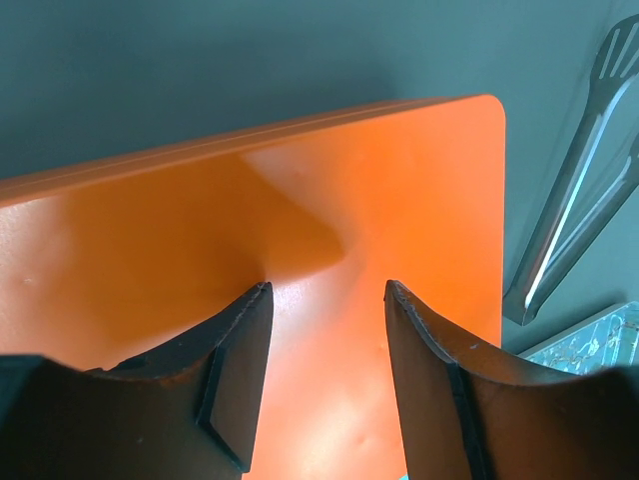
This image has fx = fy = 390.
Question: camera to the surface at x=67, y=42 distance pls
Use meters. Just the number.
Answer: 0.155

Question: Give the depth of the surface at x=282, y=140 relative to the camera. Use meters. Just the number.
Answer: 0.137

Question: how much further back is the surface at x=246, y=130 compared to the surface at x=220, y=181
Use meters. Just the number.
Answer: 0.051

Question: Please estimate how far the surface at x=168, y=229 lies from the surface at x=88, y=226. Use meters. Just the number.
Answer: 0.023

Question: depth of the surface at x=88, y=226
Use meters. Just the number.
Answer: 0.117

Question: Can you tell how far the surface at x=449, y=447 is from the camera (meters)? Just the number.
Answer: 0.070

